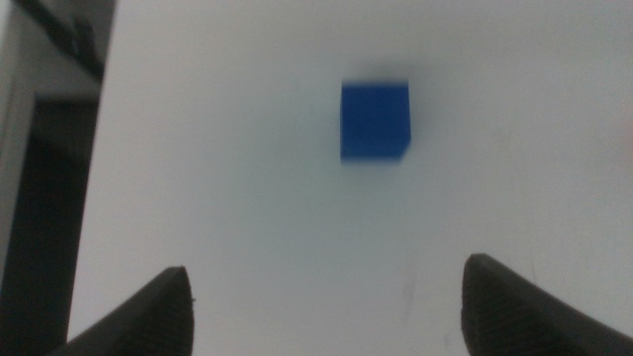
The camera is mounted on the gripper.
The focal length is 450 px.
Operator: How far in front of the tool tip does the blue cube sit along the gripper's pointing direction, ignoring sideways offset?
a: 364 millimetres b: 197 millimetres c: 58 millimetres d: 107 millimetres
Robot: b: 197 millimetres
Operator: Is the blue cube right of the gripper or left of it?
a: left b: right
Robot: b: right
